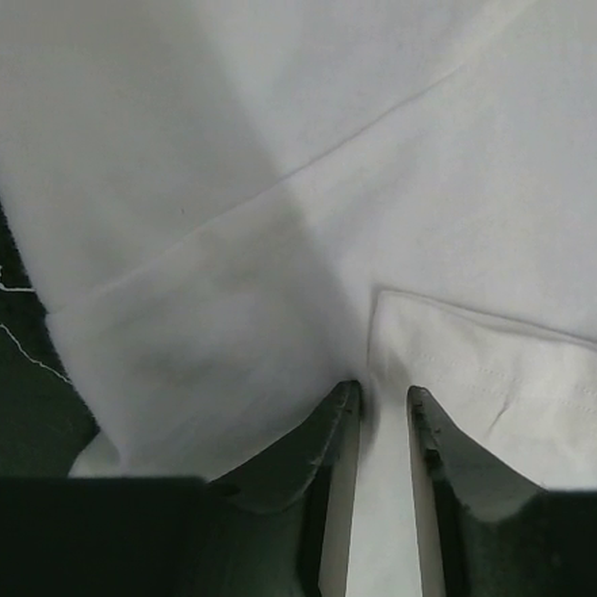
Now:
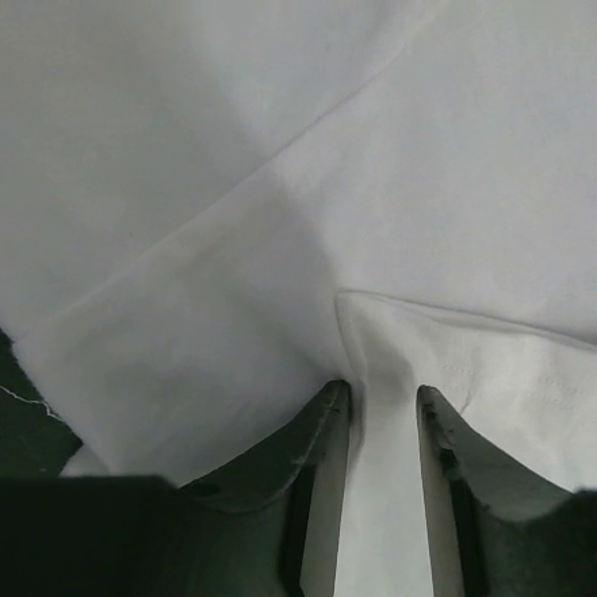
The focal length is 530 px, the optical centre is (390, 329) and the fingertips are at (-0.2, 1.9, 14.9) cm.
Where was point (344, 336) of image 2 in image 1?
[371, 334]
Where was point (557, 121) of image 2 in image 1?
out of view
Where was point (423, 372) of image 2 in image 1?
[462, 376]
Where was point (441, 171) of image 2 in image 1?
[497, 177]
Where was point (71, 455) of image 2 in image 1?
[89, 436]
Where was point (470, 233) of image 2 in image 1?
[520, 240]
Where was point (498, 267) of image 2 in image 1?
[545, 275]
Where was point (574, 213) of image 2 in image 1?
out of view
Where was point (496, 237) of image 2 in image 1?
[544, 246]
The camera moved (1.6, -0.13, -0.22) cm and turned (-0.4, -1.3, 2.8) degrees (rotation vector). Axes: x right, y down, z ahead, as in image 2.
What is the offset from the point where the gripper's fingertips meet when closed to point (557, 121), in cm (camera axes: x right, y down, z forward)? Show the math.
Match in image 1: out of view, so can't triangulate
Estimated depth ≈ 14.7 cm
Right of the camera = (x - centre x) × depth / focal length = (557 - 390) × 14.7 / 530 = 4.6 cm
Down from the camera = (y - centre y) × depth / focal length = (121 - 329) × 14.7 / 530 = -5.8 cm
Offset = (right, down, depth) - fingertips = (4.6, -5.8, 14.7) - (-0.2, 1.9, 14.9) = (4.8, -7.7, -0.2) cm
If I closed now, would that point be between the fingertips? no
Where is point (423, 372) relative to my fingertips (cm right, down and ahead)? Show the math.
Match in image 1: (462, 376)
Lens distortion: small
Without the rotation = (462, 376) rotated by (0.4, 1.3, -2.8) degrees = (476, 369)
Shift in x = 476 - 423 = 53 px
Pixels from centre = 476 - 390 = 86 px
Depth = (focal length × move right - pixels from centre × move ahead) / shift = (530 × 1.6 - 86 × (-0.22)) / 53 = (848 - (-18.92)) / 53 = 866.92 / 53 = 16.4 cm
Right of the camera = (x - centre x) × depth / focal length = (423 - 390) × 16.4 / 530 = 1.0 cm
Down from the camera = (y - centre y) × depth / focal length = (372 - 329) × 16.4 / 530 = 1.3 cm
Offset = (right, down, depth) - fingertips = (1.0, 1.3, 16.4) - (-0.2, 1.9, 14.9) = (1.2, -0.6, 1.5) cm
If I closed now, would that point be between the fingertips? maybe
